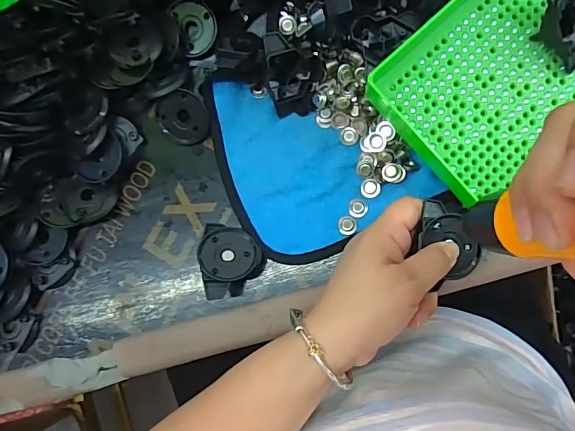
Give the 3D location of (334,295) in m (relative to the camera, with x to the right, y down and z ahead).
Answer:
(0.029, 0.048, 0.264)

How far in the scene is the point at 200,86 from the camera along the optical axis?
348 millimetres

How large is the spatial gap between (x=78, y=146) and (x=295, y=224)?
6.98 inches

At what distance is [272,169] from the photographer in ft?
1.128

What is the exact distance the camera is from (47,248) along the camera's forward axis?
35.7cm

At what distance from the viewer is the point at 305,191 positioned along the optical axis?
33.8 centimetres

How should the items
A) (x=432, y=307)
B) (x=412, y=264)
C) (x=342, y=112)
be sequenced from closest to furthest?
(x=412, y=264) → (x=432, y=307) → (x=342, y=112)

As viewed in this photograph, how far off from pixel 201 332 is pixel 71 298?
111mm

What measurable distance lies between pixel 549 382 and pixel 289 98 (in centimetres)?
33.2

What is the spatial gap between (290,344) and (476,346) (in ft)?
0.641

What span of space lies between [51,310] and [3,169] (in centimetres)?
11.4

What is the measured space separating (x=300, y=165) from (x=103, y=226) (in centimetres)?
16.7

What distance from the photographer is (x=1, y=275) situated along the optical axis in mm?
349

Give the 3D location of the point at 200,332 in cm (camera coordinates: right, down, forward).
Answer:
(-6.6, 9.0, 34.0)

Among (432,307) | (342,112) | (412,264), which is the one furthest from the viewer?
(342,112)

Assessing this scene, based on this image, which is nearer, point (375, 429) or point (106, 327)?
point (375, 429)

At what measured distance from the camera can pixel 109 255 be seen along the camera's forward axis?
1.183 ft

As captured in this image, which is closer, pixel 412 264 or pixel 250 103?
pixel 412 264

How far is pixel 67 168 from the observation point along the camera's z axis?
362mm

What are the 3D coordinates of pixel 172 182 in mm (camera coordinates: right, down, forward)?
(-91, -27, 360)

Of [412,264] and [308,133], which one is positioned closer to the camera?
[412,264]

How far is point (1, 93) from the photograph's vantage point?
0.328 meters

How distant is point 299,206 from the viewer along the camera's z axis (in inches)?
13.30
